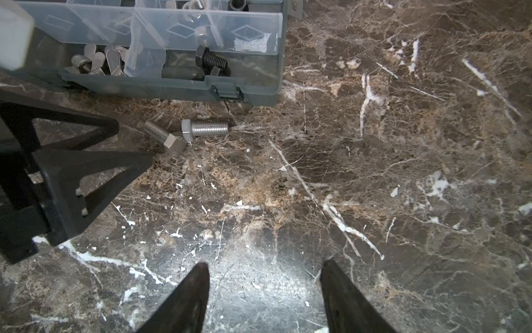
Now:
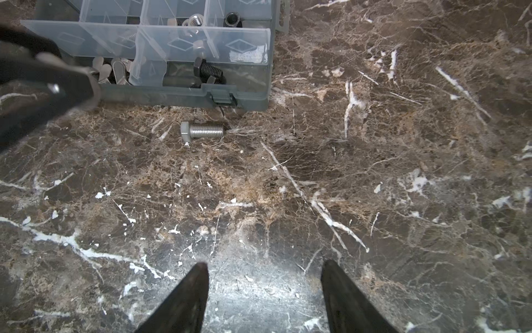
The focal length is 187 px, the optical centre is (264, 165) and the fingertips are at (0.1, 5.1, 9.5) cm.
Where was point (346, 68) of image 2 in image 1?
[363, 59]
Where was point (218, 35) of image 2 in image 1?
[222, 20]
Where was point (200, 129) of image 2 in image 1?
[203, 127]
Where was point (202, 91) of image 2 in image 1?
[205, 84]
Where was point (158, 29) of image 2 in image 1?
[155, 12]
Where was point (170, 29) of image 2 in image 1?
[169, 13]
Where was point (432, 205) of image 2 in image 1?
[453, 210]
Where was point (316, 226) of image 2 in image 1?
[328, 231]
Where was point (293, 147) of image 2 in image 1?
[304, 146]
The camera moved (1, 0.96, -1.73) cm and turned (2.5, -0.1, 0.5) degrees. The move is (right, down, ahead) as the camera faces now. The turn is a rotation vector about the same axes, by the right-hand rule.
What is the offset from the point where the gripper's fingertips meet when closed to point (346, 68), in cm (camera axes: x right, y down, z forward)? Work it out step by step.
Match in image 1: (363, 59)
Lens distortion: small
Corrected for the turn = (363, 59) rotated by (-2.5, 0.1, -0.5) degrees = (360, 69)
Parallax in x = 360 − 346 = 14 px
Pixels from centre = 360 − 264 = 96 px
Depth = (focal length × move right − pixels from centre × move ahead) / parallax = (187 × 1 − 96 × (-1.73)) / 14 = (187 − (-166.08)) / 14 = 353.08 / 14 = 25.2 cm
Right of the camera ≈ 11.0 cm
Down from the camera ≈ -12.1 cm
From the fingertips = (right, down, depth) − fingertips = (11.0, -12.1, 25.2) − (0.1, 5.1, 9.5) = (10.9, -17.2, 15.7) cm
Would closing now pinch that exact spot? no
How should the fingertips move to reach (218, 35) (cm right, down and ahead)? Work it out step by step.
Match in image 1: (222, 20)
Lens distortion: small
Corrected for the turn = (222, 20) rotated by (-2.5, 0.1, -0.5) degrees = (222, 33)
Parallax in x = 222 − 218 = 4 px, too small to triangulate
Depth ≈ 20.8 cm
Right of the camera ≈ -5.2 cm
Down from the camera ≈ -13.5 cm
From the fingertips = (right, down, depth) − fingertips = (-5.2, -13.5, 20.8) − (0.1, 5.1, 9.5) = (-5.3, -18.6, 11.3) cm
Would closing now pinch that exact spot? no
